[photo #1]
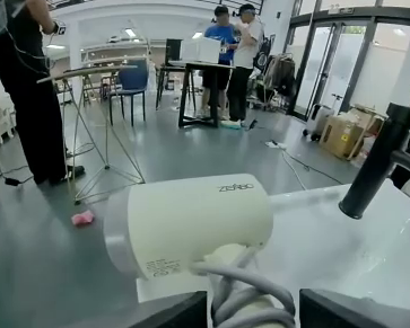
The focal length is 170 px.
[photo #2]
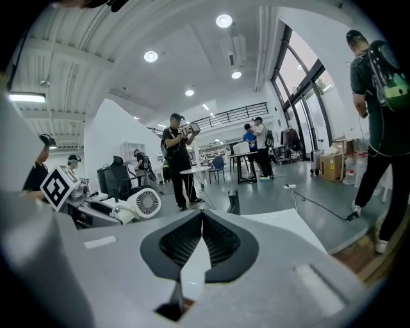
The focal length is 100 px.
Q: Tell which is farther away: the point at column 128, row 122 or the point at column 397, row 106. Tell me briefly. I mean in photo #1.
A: Farther: the point at column 128, row 122
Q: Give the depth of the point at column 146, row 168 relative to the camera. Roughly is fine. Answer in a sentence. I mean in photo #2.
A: The camera is 2.7 m from the point at column 146, row 168.
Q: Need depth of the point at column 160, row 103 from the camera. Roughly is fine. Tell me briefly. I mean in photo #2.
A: Around 6.0 m.
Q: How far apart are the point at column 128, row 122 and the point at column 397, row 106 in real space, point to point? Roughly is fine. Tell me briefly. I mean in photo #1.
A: Roughly 2.5 m in a straight line.
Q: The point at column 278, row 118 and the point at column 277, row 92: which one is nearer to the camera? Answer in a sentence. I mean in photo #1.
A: I'd say the point at column 278, row 118.
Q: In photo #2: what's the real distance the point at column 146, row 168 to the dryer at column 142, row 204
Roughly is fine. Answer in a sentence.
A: That's roughly 2.9 m.
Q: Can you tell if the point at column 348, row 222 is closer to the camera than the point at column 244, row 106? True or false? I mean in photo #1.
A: true
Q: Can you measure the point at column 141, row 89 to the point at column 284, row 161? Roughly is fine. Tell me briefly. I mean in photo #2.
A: 8.2 m
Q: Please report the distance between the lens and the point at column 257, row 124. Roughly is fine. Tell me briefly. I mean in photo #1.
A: Around 2.6 m.
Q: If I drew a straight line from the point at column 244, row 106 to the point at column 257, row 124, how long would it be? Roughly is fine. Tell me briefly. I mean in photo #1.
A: About 0.4 m, straight-line.
